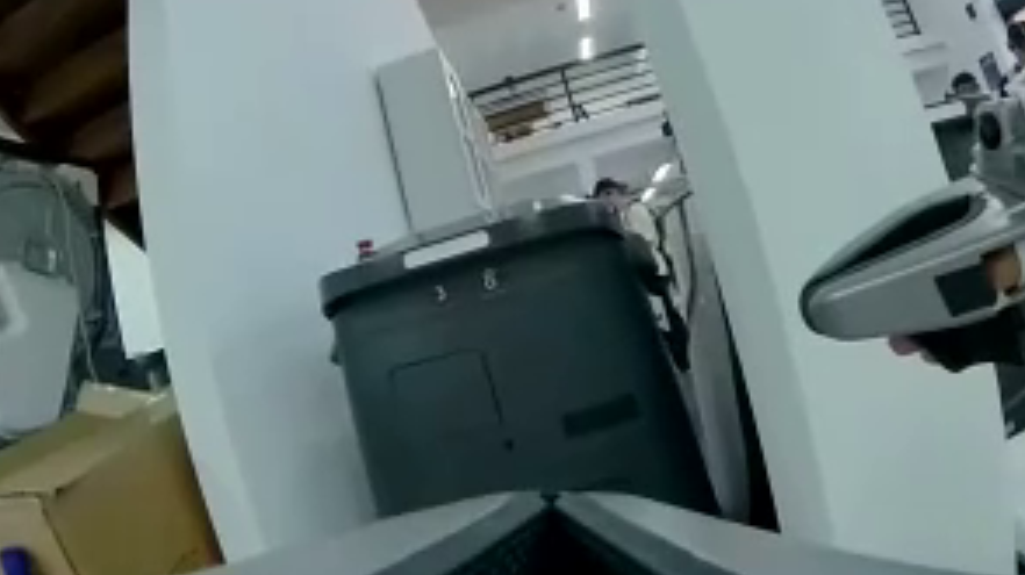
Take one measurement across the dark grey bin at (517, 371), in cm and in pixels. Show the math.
True size ≈ 53.0 cm
Edge pixels: (352, 424), (670, 346)
Size in pixels = √((670 - 352)² + (424 - 346)²) = 327 px
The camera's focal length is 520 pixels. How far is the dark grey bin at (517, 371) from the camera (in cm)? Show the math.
Distance = focal length × true size / size in pixels = 520 × 53.0 / 327 = 84.3 cm
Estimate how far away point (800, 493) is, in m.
0.491
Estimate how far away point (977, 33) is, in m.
5.269
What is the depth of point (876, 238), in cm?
21.9
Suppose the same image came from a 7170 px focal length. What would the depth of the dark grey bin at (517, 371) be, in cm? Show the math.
Distance = focal length × true size / size in pixels = 7170 × 53.0 / 327 = 1162.1 cm
